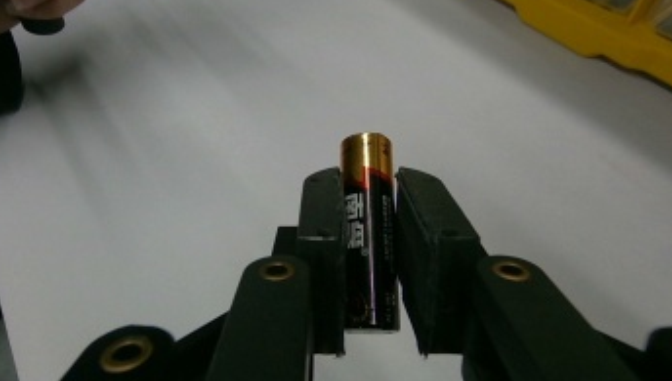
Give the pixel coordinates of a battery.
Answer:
(370,227)

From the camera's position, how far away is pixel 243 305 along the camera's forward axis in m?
0.06

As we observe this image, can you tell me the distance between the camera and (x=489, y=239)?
0.649 ft

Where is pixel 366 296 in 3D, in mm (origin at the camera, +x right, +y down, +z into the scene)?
(6, 22, 90)

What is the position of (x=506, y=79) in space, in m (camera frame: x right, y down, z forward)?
(0.103, -0.067, 0.253)

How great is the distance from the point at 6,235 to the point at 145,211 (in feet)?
0.25

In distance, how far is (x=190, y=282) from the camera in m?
0.20

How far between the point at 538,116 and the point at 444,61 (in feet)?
0.22

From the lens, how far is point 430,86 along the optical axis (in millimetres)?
255

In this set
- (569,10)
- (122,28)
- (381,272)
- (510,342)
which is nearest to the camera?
(510,342)

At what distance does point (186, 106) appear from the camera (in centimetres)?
26.6

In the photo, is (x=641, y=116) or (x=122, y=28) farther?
(x=122, y=28)

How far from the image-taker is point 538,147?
0.22 metres

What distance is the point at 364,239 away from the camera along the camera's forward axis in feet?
0.31

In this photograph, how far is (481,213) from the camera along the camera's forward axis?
8.09 inches

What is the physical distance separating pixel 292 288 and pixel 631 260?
18.2 centimetres
